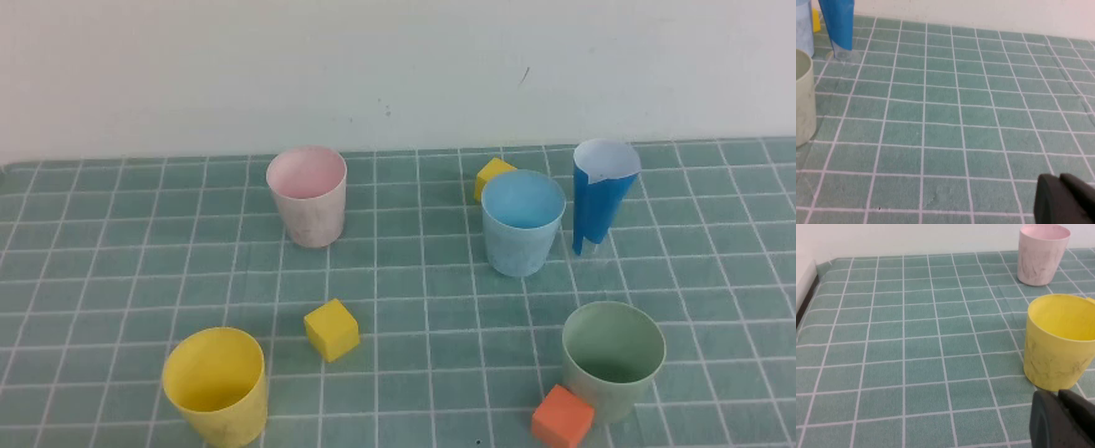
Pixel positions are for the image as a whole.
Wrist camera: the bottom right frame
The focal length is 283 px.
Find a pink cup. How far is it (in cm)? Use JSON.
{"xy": [1041, 253], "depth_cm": 45.0}
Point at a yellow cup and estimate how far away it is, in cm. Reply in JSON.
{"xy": [1060, 341], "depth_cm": 25.9}
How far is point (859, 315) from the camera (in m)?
0.43
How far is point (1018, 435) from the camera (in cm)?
28.2
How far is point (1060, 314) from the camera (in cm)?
32.3
